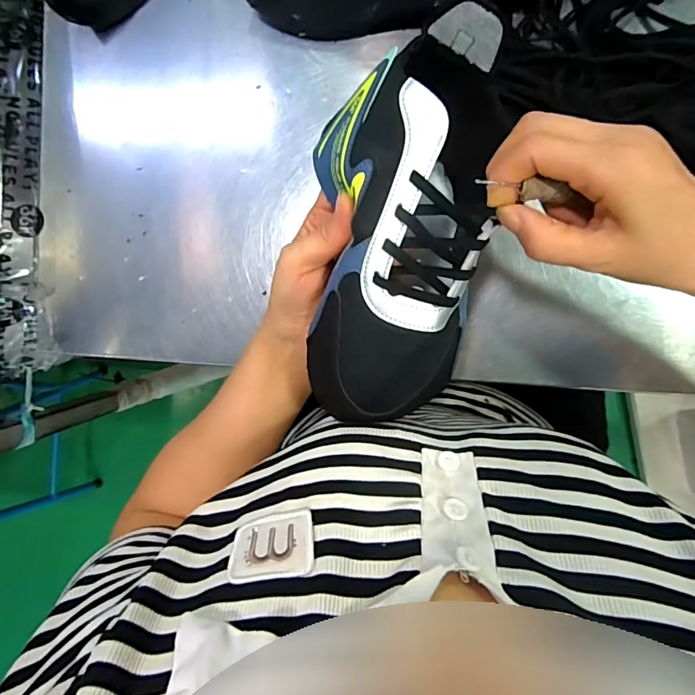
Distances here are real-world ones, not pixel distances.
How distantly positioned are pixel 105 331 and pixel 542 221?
430 mm

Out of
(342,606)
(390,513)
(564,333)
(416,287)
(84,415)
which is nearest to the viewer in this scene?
(342,606)

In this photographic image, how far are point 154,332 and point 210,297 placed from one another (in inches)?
2.80

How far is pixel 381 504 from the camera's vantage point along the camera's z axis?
0.237m

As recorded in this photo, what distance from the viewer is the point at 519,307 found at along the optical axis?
41.0cm

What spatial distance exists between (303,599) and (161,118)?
0.446 m

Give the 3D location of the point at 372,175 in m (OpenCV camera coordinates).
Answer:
(0.014, -0.095, 0.246)

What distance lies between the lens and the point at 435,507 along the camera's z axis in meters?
0.233

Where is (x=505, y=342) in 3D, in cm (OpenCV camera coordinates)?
(14.1, -0.6, 41.5)

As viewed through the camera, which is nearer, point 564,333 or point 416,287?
point 416,287

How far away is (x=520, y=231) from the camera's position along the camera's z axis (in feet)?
0.778

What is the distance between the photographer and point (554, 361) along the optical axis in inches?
16.42

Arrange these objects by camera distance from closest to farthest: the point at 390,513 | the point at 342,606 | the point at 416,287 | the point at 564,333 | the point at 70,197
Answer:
1. the point at 342,606
2. the point at 390,513
3. the point at 416,287
4. the point at 564,333
5. the point at 70,197

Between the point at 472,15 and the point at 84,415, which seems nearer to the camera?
the point at 472,15

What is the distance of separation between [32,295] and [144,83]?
25.2cm

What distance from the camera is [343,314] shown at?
0.267m

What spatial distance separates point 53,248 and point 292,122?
0.942 feet

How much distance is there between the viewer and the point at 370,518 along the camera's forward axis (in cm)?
23.2

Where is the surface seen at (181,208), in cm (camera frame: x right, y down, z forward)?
(-16.6, -14.0, 44.7)

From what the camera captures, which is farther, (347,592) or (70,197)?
(70,197)

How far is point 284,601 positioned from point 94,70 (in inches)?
20.82

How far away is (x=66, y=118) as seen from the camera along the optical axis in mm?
463

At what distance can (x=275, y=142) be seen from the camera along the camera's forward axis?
16.75 inches
